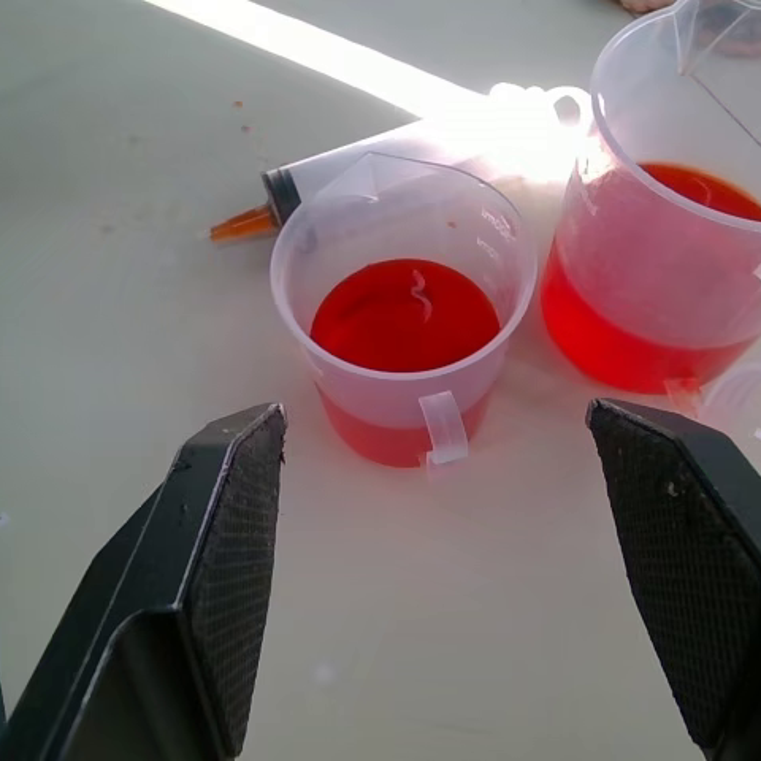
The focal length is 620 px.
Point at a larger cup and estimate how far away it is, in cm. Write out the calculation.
Location: (389, 206)
Opposite edges: (337, 432), (445, 166)
Apparent size = sqrt((445 - 337)^2 + (432 - 166)^2) = 287 px
Actual size: about 10.1 cm
Distance from the camera = focal length * actual size / apparent size = 620 * 10.1 / 287 = 21.8 cm
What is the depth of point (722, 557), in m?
0.064
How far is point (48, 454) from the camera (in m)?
0.242
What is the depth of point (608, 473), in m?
0.098
